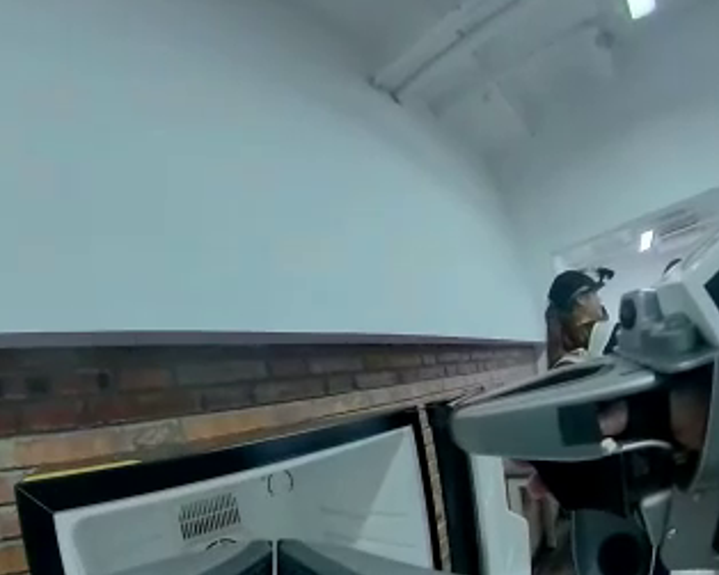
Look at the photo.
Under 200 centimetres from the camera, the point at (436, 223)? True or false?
True
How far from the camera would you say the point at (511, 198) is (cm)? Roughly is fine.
323 centimetres
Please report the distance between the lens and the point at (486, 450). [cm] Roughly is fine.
17 centimetres
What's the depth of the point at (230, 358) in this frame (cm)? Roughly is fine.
71 centimetres
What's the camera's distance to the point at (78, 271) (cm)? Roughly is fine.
42 centimetres
